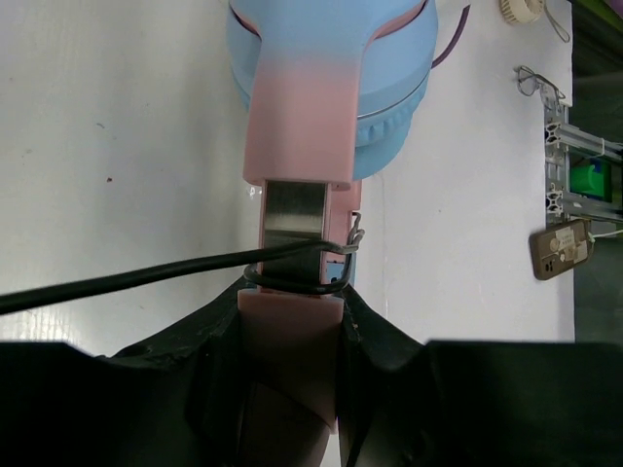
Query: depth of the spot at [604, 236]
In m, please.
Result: Around 0.723 meters.
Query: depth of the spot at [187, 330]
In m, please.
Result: Around 0.085 meters.
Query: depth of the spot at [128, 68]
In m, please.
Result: Around 0.332 meters.
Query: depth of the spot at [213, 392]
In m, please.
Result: Around 0.072 meters.
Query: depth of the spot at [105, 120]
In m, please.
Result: Around 0.321 meters.
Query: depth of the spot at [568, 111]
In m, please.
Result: Around 0.693 meters.
